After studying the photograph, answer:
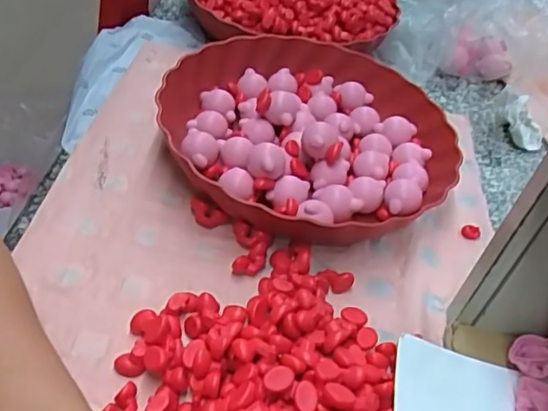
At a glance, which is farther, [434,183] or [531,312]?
[434,183]

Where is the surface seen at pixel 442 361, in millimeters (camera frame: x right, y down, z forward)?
(102, 94, 343)

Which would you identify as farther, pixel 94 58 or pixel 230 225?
pixel 94 58

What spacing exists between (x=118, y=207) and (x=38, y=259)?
0.224ft

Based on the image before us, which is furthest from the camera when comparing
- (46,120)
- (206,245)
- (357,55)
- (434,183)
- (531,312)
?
(46,120)

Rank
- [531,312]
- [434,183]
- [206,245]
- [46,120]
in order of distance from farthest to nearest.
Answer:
1. [46,120]
2. [434,183]
3. [206,245]
4. [531,312]

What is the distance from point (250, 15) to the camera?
0.559 m

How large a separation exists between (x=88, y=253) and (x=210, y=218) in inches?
3.48

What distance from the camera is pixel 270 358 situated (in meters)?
0.319

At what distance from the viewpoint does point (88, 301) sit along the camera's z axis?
0.360 metres

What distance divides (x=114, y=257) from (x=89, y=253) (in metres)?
0.017

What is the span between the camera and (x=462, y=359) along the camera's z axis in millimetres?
349

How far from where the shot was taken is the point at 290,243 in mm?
421

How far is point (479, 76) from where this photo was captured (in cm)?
63.1

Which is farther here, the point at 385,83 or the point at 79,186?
the point at 385,83

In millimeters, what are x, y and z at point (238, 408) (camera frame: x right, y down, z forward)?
(-18, 104, 291)

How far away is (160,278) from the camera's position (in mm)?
384

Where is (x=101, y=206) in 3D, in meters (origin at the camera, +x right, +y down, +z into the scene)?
(-0.127, 0.001, 0.418)

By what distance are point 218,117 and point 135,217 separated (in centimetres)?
11.8

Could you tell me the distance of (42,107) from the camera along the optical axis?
1.202 m

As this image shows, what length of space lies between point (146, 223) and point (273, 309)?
120 mm

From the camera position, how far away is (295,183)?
43.8cm
